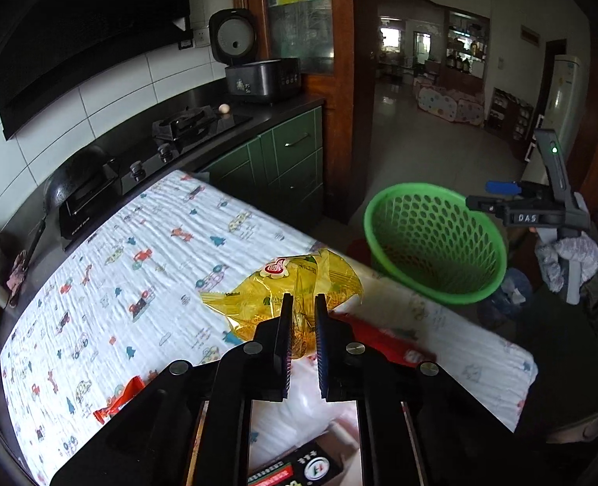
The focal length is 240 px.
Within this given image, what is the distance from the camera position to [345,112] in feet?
3.133

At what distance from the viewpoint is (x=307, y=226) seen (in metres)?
1.324

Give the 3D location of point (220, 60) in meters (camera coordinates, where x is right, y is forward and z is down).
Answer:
(-0.355, 0.799, -0.805)

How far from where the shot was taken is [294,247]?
338 mm

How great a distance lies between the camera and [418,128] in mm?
2481

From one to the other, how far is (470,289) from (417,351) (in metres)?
0.265

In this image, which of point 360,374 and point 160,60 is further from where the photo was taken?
point 160,60

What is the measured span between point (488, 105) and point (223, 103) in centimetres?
398.2

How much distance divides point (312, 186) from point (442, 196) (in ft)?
2.669

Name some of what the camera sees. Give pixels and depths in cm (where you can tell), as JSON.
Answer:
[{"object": "table", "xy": [154, 262], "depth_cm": 33.6}, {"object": "small red packet", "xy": [119, 398]}, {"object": "green basket", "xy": [431, 242], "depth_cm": 50.6}, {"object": "red can", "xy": [385, 342], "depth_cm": 18.0}, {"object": "yellow wrapper", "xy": [271, 291], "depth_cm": 14.5}]

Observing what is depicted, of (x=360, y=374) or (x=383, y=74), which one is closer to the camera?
(x=360, y=374)

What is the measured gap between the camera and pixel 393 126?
249.3 centimetres

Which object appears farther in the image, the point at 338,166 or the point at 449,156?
the point at 449,156

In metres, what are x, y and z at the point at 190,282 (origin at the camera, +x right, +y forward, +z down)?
(-0.150, 0.308, 0.055)

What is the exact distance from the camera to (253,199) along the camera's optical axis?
87.5cm

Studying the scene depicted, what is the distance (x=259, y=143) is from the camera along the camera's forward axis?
2.537 ft

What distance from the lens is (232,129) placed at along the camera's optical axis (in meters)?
0.725

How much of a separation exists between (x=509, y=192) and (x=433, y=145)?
245.5 centimetres
